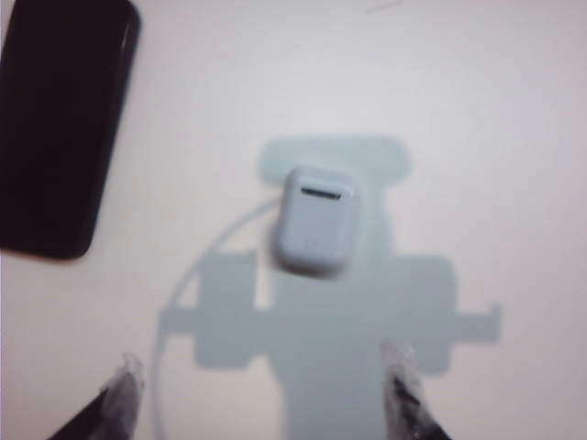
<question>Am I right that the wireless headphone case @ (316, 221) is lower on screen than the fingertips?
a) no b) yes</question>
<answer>a) no</answer>
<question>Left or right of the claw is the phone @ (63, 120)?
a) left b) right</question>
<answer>a) left</answer>
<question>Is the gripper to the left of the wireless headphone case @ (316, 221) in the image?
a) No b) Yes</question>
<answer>b) Yes</answer>
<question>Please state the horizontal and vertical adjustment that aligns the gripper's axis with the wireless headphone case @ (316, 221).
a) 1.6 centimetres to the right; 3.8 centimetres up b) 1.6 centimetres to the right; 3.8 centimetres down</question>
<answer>b) 1.6 centimetres to the right; 3.8 centimetres down</answer>
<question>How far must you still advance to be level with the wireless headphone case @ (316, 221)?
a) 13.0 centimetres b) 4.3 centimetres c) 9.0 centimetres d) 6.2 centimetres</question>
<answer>a) 13.0 centimetres</answer>
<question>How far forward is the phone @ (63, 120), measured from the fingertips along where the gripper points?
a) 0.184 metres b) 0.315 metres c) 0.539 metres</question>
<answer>a) 0.184 metres</answer>
